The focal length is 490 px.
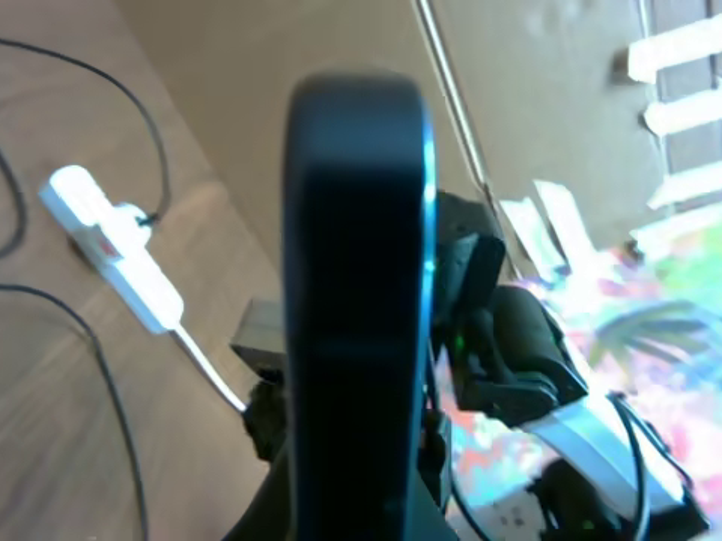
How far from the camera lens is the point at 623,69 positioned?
0.78m

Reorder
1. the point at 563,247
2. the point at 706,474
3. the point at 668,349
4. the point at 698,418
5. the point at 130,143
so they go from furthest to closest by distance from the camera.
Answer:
the point at 706,474, the point at 698,418, the point at 668,349, the point at 563,247, the point at 130,143

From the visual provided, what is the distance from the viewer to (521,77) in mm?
794

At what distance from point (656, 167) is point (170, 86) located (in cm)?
85.3

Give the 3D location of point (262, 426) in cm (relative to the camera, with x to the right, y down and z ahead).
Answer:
(-4.7, 7.5, 23.3)

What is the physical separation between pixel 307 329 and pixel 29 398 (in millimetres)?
458

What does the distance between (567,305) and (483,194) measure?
0.31 m

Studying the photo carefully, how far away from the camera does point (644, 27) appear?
0.75 meters

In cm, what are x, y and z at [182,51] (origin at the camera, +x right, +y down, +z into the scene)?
(-29.4, -36.1, 79.5)

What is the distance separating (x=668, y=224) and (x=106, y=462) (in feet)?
3.18

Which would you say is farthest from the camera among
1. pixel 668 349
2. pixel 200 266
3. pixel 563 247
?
pixel 668 349

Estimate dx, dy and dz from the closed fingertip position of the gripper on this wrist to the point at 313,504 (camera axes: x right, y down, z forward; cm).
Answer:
(-0.3, -0.5, -3.6)

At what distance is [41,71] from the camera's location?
0.55 meters

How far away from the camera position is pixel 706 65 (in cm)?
77.5

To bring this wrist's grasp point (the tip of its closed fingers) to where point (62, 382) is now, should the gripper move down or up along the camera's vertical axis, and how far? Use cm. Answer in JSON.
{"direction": "down", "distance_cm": 6.9}

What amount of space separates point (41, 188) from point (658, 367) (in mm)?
1167

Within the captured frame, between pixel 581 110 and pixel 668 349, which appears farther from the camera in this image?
pixel 668 349

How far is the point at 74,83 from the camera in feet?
1.96

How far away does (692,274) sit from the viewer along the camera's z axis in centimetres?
95.9

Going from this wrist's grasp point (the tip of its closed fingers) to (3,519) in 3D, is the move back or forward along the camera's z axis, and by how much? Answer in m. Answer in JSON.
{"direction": "forward", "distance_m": 0.256}

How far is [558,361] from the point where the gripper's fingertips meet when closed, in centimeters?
23.1

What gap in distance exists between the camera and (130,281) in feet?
1.76

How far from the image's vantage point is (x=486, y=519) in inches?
18.79

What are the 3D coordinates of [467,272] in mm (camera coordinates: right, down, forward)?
(58, 1, 268)

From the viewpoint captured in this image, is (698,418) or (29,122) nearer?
(29,122)

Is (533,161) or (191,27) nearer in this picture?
(191,27)

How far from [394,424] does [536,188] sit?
903mm
